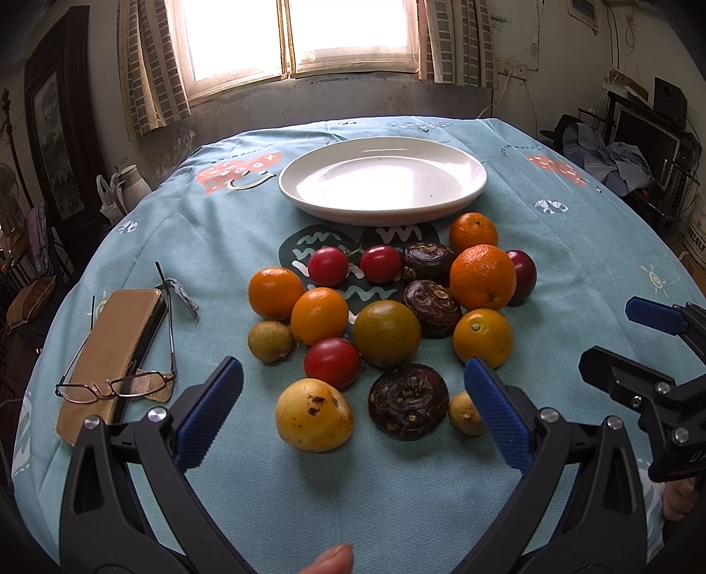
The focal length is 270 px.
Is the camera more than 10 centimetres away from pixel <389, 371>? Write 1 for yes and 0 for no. 1
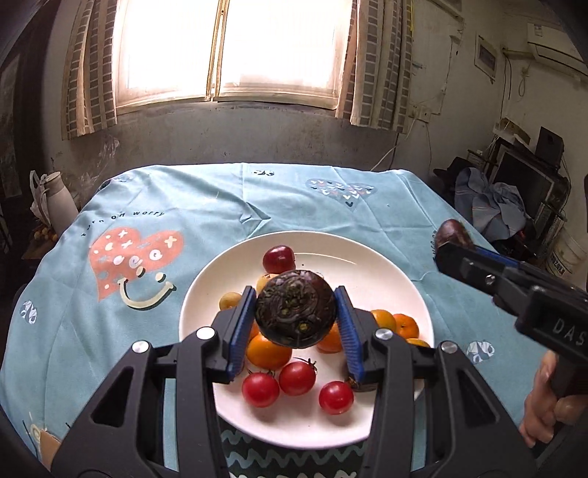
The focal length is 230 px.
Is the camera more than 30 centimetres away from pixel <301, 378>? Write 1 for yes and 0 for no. 0
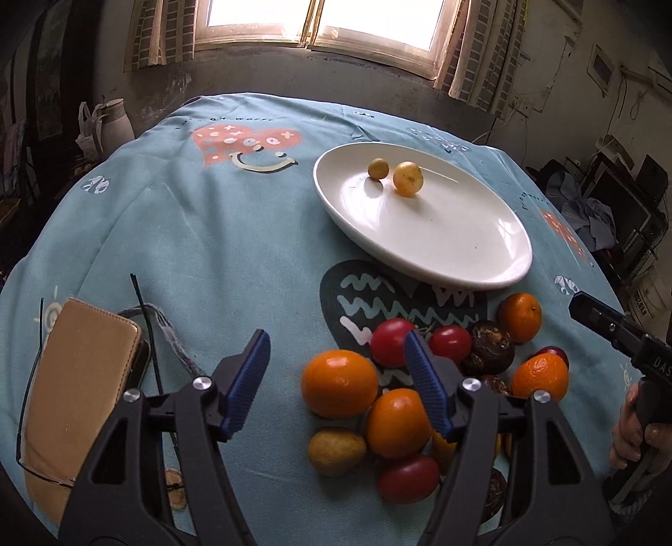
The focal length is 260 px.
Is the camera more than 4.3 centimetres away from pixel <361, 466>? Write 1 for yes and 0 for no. 1
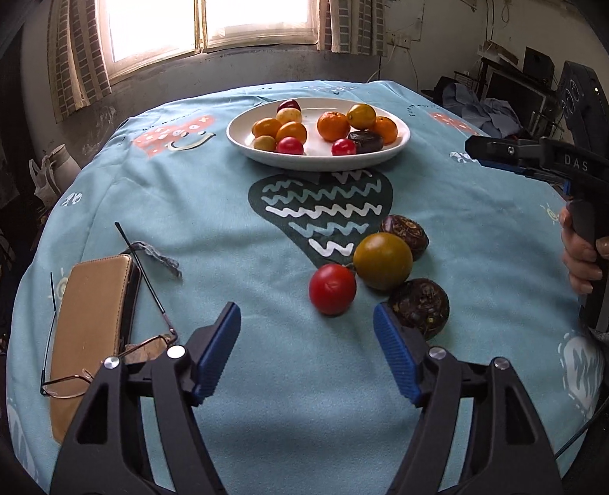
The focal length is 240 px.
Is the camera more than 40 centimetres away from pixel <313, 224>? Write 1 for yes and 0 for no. 0
